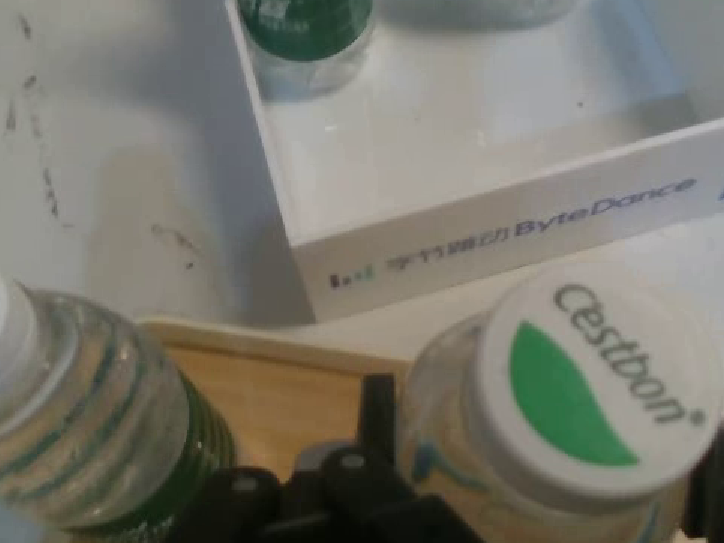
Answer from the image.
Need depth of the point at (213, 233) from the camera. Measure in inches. 16.2 in
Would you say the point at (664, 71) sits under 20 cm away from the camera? no
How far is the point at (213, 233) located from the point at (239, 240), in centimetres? 1.3 cm
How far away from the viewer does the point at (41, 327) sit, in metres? 0.206 m
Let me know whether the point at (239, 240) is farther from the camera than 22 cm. yes
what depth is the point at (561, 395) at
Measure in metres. 0.128 m
